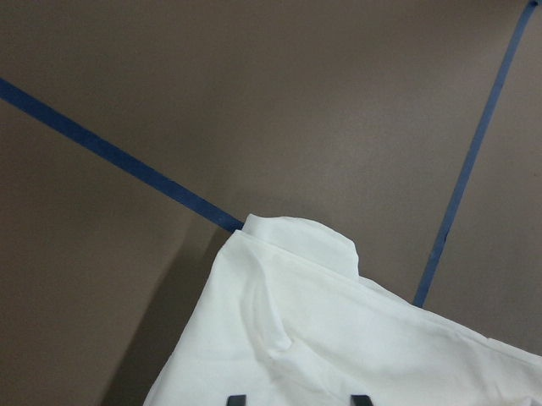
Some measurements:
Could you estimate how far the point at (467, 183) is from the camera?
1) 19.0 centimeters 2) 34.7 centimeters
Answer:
2
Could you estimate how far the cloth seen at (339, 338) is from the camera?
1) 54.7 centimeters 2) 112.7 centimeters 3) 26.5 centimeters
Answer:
3
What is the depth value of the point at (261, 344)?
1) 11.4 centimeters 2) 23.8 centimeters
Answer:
2
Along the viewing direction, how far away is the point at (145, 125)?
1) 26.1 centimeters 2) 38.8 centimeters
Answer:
1
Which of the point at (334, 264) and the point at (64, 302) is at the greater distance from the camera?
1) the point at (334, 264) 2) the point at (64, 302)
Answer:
1
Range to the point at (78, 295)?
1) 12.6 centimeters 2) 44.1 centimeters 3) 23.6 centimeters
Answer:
3
